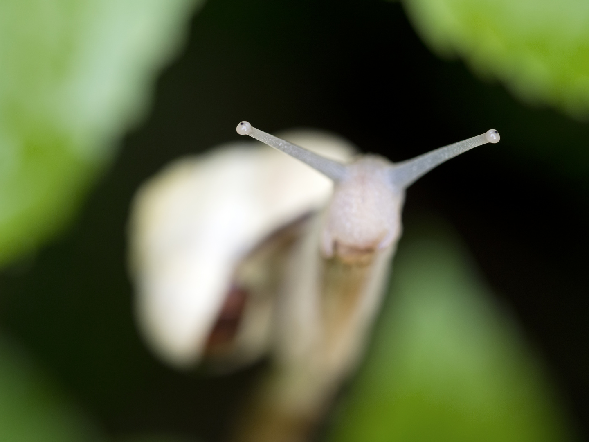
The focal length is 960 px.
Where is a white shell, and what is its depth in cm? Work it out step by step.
Pixel: (212, 231)
Endpoints: (138, 320), (307, 131)
Apparent size = √((307 - 138)² + (320 - 131)²) = 254 px
True size ≈ 1.8 cm
Depth = focal length × true size / apparent size = 960 × 1.8 / 254 = 6.8 cm
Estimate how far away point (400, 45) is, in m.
0.073
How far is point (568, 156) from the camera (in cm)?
7.0
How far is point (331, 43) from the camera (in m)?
0.076
